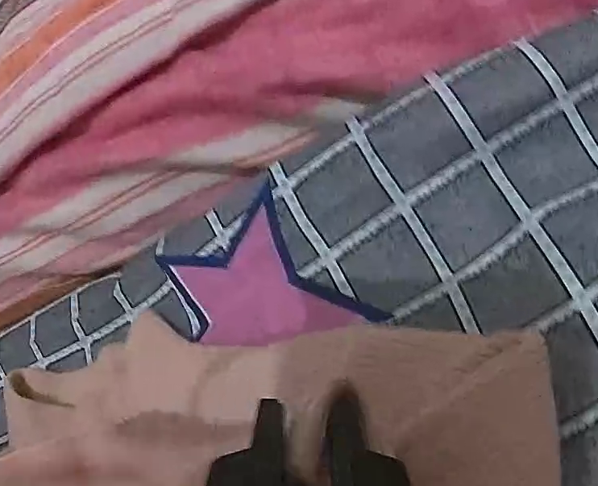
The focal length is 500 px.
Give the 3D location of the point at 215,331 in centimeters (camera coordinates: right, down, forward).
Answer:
(-4.2, 4.4, 24.3)

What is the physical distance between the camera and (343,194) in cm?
21.8

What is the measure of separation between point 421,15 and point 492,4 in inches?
1.32

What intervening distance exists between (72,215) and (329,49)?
0.585ft

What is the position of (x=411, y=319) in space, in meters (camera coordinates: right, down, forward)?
(0.045, 0.030, 0.194)

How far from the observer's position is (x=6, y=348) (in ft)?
0.999

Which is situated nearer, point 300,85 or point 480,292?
point 480,292

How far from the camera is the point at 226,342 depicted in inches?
9.33

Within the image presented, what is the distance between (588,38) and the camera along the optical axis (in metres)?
0.174

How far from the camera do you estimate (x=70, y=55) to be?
25.0 cm

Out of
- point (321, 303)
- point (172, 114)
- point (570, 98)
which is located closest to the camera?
point (570, 98)

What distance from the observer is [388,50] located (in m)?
0.214

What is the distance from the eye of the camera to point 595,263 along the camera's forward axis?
0.157m

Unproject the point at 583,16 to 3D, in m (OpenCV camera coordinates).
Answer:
(0.125, -0.104, 0.180)

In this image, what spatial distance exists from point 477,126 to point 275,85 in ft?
0.313

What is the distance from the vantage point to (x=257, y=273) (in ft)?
0.782

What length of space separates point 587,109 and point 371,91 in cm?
9.7

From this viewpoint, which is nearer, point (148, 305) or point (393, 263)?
point (393, 263)

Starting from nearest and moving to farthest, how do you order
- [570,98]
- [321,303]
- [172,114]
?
[570,98] → [321,303] → [172,114]

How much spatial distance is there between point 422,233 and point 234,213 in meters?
0.095

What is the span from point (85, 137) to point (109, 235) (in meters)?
0.062

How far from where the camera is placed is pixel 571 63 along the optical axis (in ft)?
0.582

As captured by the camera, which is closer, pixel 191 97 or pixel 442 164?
pixel 442 164
